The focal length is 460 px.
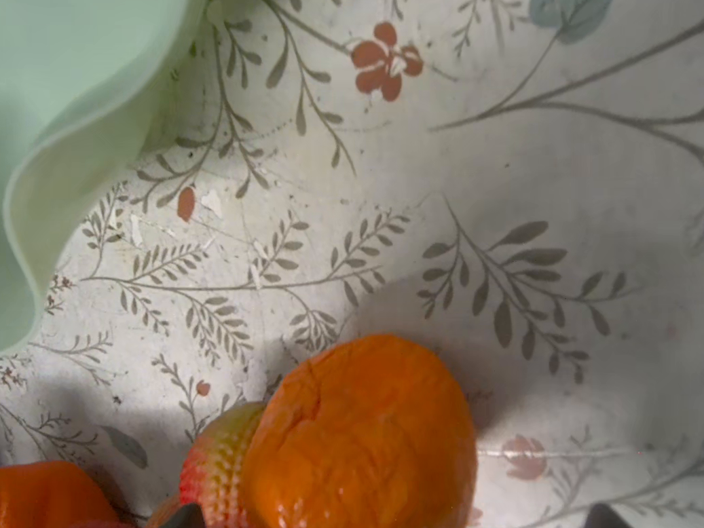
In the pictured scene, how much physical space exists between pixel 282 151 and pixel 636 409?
11.4 cm

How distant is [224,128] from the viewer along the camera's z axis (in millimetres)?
146

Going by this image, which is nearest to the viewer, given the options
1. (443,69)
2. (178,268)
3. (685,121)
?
(685,121)

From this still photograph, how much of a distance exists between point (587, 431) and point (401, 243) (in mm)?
66

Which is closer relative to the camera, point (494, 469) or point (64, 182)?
point (64, 182)

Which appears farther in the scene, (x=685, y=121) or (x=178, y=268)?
(x=178, y=268)

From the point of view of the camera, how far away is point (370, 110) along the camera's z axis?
0.406ft

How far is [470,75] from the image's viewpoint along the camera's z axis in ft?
0.362

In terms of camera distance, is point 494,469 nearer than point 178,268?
Yes

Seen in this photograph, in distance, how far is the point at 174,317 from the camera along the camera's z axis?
168 millimetres

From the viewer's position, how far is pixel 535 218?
108 millimetres

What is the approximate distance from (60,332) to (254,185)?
4.53 inches

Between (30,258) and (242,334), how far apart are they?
0.073 metres

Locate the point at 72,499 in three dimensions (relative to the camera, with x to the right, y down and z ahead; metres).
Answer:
(-0.100, 0.080, 0.176)

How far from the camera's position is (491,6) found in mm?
106

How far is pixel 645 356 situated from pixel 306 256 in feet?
0.306

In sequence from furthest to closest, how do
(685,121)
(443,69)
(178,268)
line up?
(178,268)
(443,69)
(685,121)

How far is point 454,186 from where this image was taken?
0.116 metres

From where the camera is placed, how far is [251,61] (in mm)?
138

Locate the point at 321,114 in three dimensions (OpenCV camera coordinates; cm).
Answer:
(-0.8, -3.9, 13.0)

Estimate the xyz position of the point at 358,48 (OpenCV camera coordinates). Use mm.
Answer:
(2, -54, 122)

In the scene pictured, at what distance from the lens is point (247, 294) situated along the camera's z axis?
0.497 feet

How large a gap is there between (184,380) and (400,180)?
0.106m
